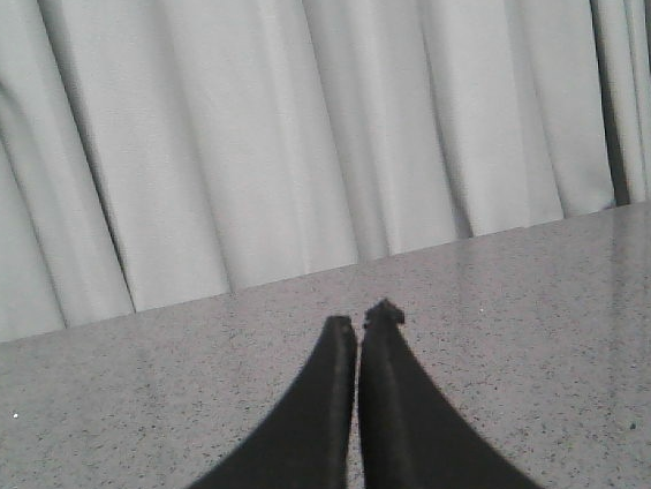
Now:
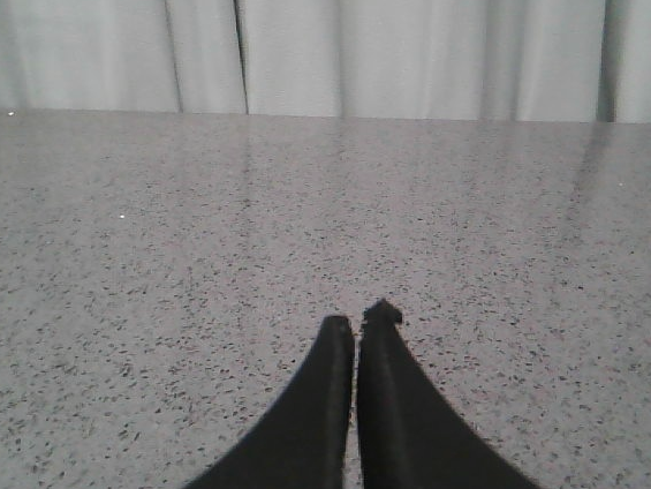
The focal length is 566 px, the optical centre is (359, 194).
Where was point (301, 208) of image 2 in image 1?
[198, 420]
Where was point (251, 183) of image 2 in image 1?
[147, 402]
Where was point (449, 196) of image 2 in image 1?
hidden
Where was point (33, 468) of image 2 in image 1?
out of view
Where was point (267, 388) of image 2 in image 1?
out of view
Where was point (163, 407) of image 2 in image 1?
out of view
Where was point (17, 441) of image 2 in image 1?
out of view
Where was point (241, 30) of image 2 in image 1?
[115, 237]
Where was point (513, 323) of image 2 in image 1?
out of view
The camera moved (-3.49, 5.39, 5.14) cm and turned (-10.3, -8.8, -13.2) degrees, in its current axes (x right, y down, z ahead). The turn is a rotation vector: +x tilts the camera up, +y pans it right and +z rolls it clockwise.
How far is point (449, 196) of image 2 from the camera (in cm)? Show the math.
Same point in image 1: hidden, so can't triangulate
Estimated depth ≈ 43.6 cm
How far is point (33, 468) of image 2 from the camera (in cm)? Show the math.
Same point in image 1: out of view, so can't triangulate
Estimated depth ≈ 19.7 cm
